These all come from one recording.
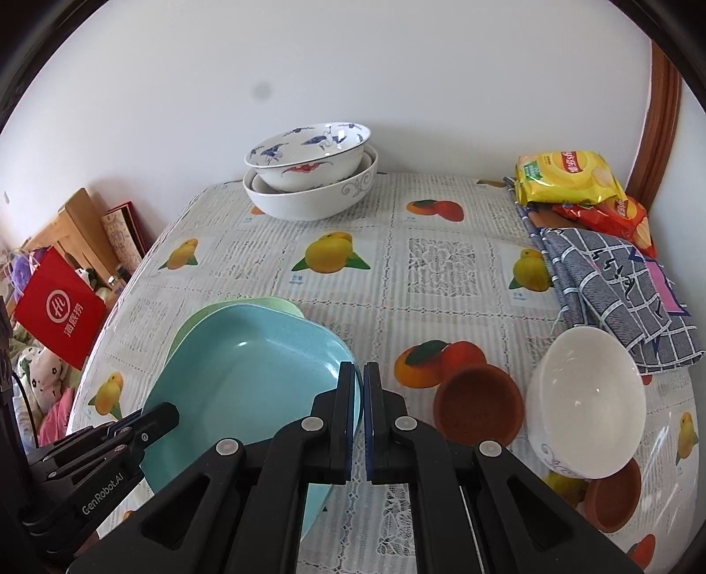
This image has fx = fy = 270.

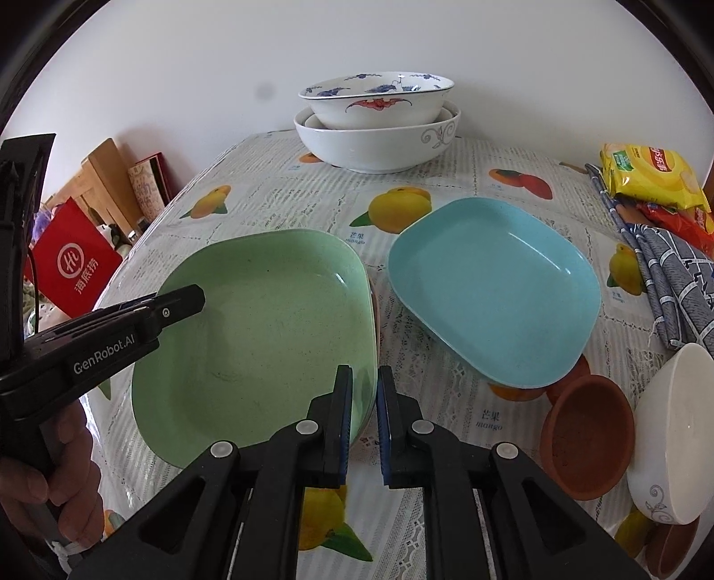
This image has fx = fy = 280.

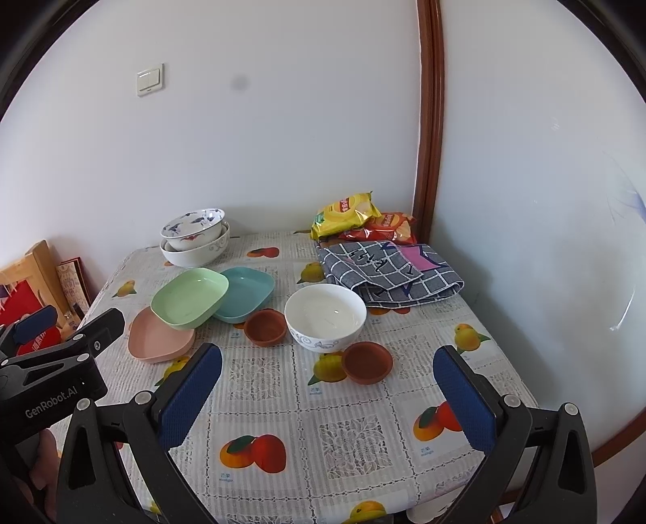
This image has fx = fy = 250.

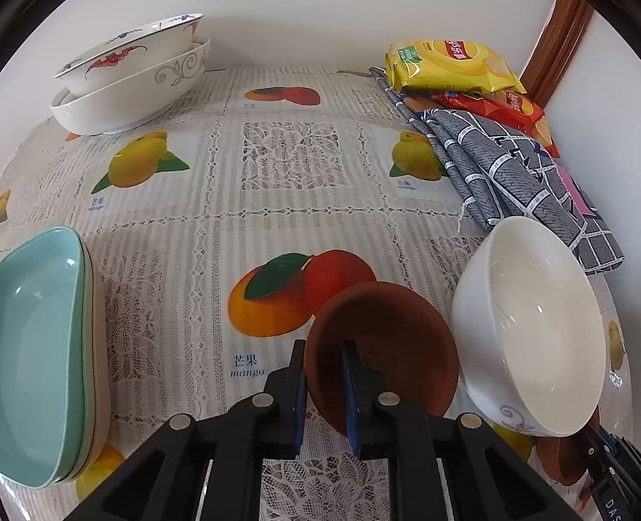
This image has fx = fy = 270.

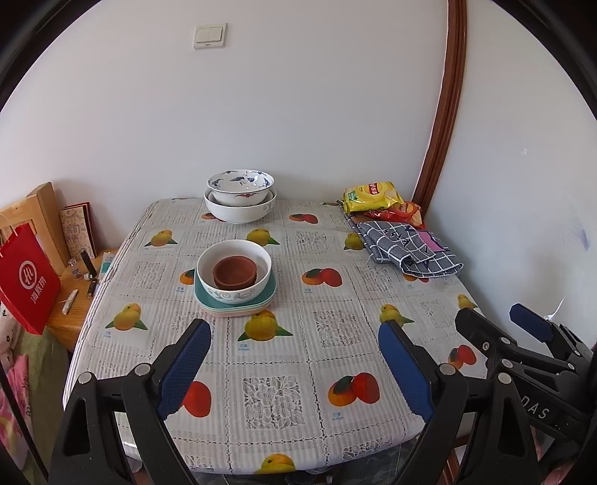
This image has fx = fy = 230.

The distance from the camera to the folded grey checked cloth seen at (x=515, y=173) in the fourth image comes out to 16 centimeters.
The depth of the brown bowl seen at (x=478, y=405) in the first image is 18 centimeters.
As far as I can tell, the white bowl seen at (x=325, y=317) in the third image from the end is 40 centimeters from the camera.
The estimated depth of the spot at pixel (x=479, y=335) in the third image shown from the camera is 38 centimeters.
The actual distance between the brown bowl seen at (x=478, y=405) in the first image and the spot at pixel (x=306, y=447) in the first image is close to 16 centimeters.
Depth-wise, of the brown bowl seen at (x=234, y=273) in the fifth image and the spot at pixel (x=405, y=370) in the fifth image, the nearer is the spot at pixel (x=405, y=370) in the fifth image.
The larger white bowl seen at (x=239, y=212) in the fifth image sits 52 centimeters from the camera.
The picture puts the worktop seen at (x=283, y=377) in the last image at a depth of 29 centimeters.
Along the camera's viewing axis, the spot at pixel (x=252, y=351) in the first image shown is 18 centimeters out.
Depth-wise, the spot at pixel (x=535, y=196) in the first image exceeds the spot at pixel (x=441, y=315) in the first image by 6 centimeters.
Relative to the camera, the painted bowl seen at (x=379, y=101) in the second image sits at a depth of 20 centimeters.
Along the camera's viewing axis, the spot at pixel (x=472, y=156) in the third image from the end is 51 centimeters out.
